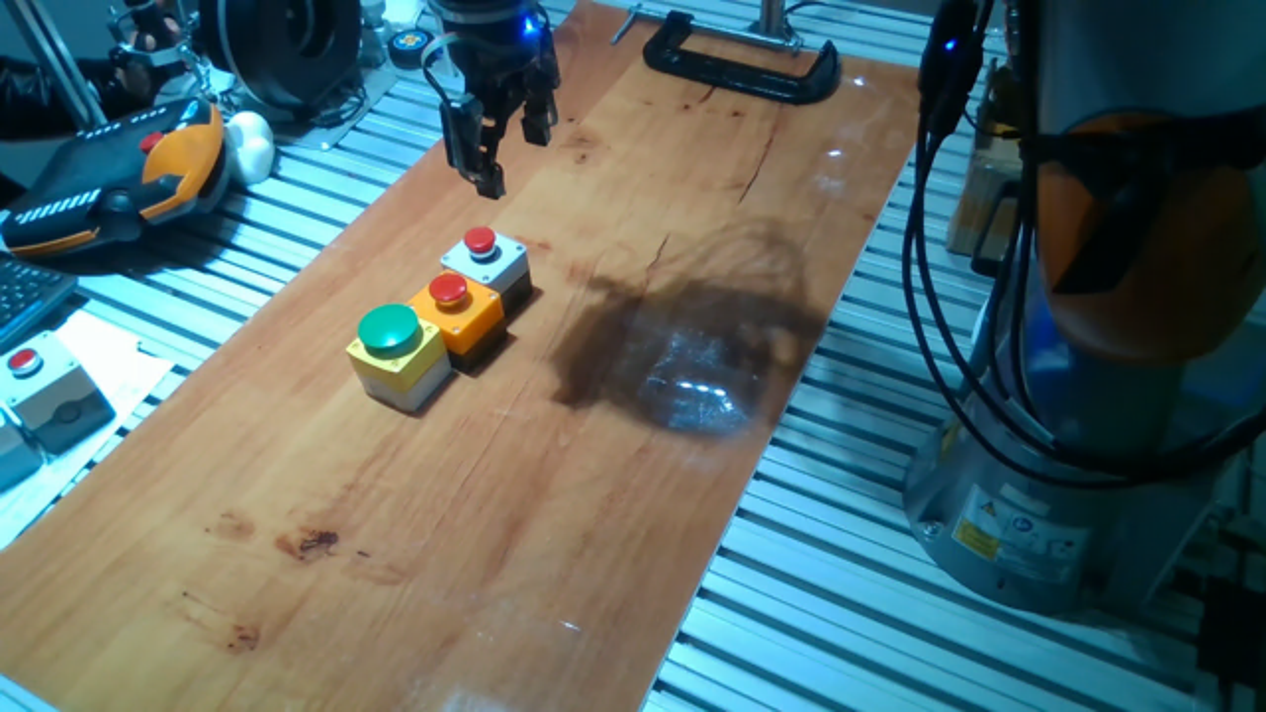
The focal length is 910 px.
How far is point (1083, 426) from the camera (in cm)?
65.5
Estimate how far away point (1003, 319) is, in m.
0.711
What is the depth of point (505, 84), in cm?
76.4
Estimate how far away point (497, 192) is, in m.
0.809
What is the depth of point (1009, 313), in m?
0.707
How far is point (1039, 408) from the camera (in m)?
0.668
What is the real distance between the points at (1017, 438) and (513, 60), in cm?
48.7
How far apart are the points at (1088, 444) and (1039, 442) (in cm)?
3.2
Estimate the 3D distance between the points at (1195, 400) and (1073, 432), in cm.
9.3
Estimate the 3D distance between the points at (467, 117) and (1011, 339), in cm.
45.9
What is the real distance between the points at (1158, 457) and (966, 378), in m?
0.145
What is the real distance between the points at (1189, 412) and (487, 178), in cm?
58.1
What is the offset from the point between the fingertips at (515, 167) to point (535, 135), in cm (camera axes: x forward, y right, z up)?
2.1, 1.6, 3.5
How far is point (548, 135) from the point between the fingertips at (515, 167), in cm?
4.7
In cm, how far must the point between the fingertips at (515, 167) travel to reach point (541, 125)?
4.8
